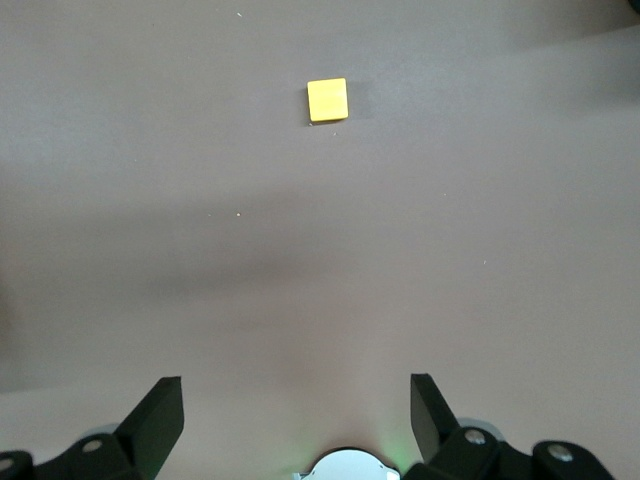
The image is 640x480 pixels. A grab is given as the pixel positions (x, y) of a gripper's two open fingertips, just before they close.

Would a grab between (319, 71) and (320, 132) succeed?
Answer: Yes

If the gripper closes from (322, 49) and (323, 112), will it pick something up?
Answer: No

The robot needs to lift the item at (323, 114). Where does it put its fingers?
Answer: [[302, 104], [353, 99]]

